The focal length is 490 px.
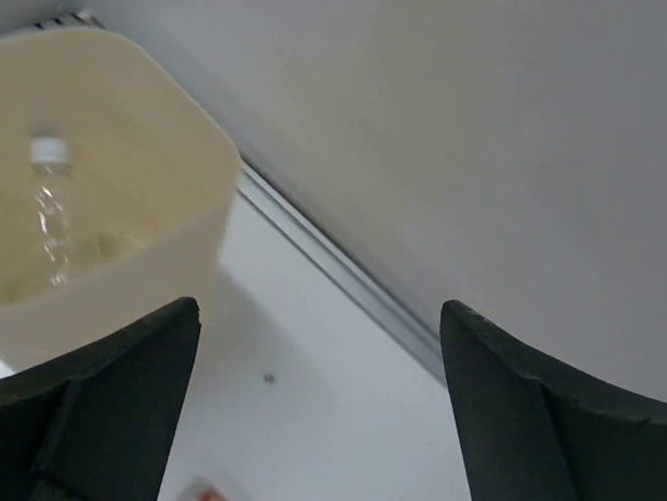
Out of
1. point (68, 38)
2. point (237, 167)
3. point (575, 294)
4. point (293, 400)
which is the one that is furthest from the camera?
point (293, 400)

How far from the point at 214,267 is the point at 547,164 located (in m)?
0.28

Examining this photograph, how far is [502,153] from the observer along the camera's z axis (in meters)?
0.42

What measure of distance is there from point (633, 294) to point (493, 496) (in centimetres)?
37.7

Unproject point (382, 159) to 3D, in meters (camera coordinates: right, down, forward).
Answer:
(0.052, -0.096, 0.519)

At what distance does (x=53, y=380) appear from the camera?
0.277 feet

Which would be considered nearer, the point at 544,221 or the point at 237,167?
the point at 237,167

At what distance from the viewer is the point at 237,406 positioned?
1.690ft

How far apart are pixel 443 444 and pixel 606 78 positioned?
0.41 metres

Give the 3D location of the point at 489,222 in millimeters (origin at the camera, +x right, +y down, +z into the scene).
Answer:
(149, -27, 467)

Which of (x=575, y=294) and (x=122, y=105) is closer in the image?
(x=122, y=105)

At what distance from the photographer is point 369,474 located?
51.4 cm

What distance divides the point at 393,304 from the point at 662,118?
1.239ft

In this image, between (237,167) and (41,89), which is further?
(41,89)

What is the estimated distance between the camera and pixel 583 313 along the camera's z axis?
0.45 metres

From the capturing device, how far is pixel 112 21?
74.6 centimetres

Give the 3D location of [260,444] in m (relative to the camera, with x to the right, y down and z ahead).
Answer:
(-0.074, 0.197, 0.501)

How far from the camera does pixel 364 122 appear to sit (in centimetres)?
50.7

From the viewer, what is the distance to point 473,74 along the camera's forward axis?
39.5cm

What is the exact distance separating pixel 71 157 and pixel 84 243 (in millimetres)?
96

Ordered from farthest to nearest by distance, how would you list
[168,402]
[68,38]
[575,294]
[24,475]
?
[575,294], [68,38], [168,402], [24,475]

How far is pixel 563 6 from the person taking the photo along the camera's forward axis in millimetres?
324
